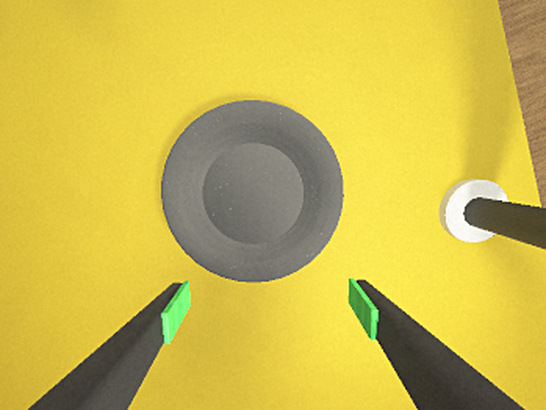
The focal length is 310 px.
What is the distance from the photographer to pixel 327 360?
0.490 metres

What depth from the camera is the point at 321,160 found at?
432 mm

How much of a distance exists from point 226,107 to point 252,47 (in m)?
0.088

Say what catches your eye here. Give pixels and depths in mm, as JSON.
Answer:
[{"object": "plate", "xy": [252, 191], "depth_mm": 446}]

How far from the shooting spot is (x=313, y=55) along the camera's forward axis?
16.88 inches

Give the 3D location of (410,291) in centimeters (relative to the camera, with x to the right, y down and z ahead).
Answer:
(21.3, 13.5, 47.9)

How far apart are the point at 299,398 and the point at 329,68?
507 millimetres

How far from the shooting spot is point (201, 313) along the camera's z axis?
1.550 feet

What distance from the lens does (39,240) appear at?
44.9cm

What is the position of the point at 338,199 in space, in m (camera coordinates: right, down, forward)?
(0.091, -0.007, 0.436)

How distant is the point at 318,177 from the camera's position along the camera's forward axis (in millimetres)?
439

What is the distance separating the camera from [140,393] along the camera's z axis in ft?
1.600

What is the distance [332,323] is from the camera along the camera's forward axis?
48.2 cm

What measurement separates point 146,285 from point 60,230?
146mm
